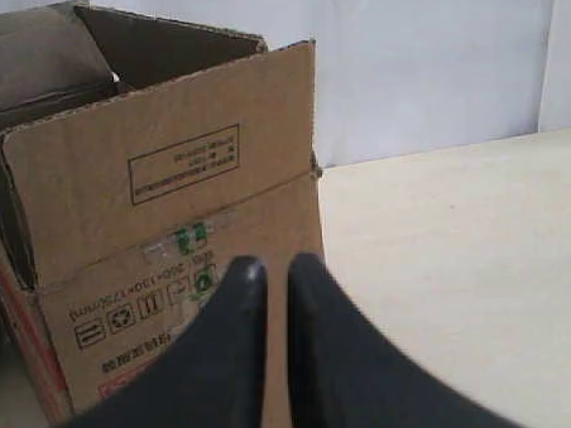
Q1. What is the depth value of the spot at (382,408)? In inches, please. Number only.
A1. 2.7

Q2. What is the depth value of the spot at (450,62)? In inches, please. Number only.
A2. 25.8

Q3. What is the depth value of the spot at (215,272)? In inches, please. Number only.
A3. 10.3

